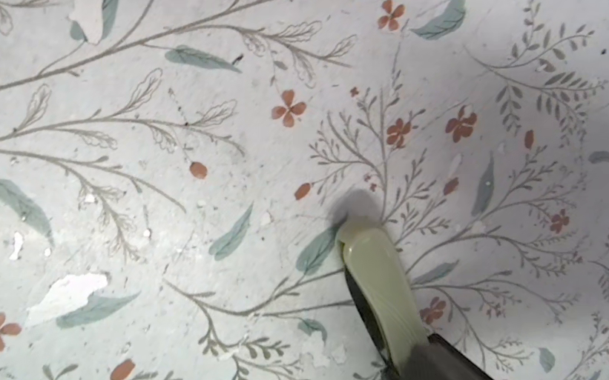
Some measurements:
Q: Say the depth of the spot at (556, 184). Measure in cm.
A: Roughly 29.4 centimetres.
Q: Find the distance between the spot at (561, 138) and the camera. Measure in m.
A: Looks like 0.282 metres.
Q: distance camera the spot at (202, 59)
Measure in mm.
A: The camera is 167 millimetres from the spot at (202, 59).
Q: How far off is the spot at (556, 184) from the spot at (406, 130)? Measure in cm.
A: It comes to 10.7 centimetres.
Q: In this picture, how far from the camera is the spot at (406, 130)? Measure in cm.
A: It's 22.9 centimetres away.
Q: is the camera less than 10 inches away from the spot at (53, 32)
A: yes
